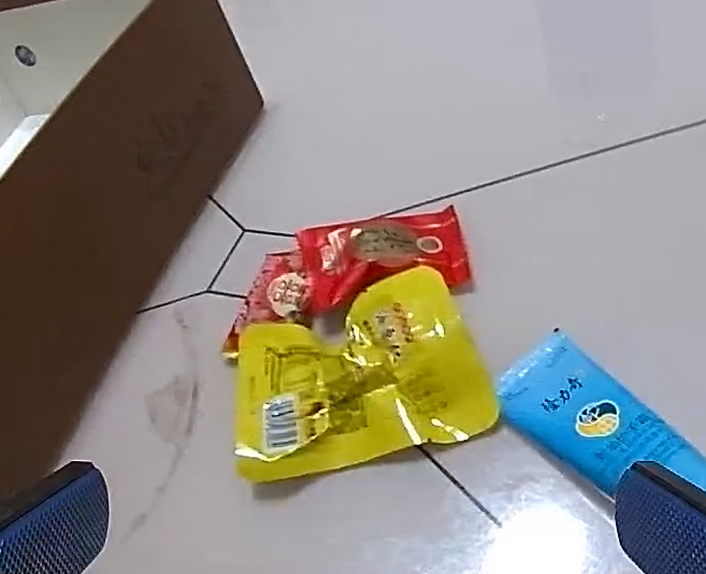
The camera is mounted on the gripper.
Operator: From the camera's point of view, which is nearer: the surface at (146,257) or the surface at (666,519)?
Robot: surface at (666,519)
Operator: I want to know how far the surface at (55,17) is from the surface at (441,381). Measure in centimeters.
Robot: 38.6
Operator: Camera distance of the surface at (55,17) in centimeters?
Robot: 51.9
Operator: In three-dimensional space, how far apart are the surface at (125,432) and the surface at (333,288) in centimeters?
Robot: 12.6
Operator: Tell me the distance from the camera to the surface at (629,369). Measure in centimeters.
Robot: 32.2
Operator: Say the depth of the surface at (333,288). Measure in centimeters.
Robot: 37.6
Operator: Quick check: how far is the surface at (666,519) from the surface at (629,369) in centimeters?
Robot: 22.1
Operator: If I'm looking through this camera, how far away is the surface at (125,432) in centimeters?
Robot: 38.2
